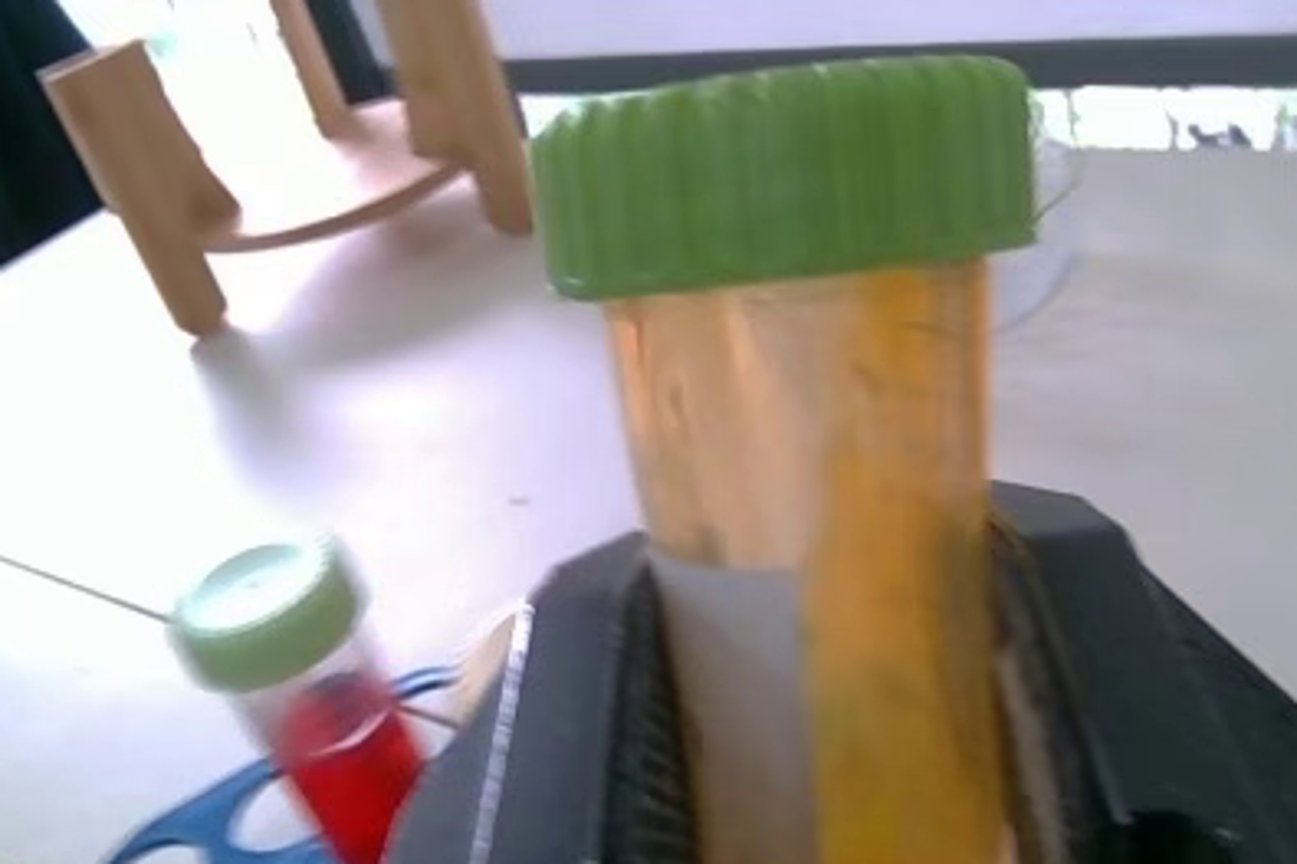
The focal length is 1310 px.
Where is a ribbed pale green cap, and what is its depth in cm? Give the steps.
Pixel: (829, 169)
Endpoints: (535, 202), (1031, 145)
Apparent span = √((1031 - 535)² + (202 - 145)²) = 499 px
Physical span ≈ 3.0 cm
Depth = focal length · physical span / apparent span = 1310 · 3.0 / 499 = 7.9 cm
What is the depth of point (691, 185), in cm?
7.4
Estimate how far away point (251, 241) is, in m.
0.619
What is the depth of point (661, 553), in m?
0.086
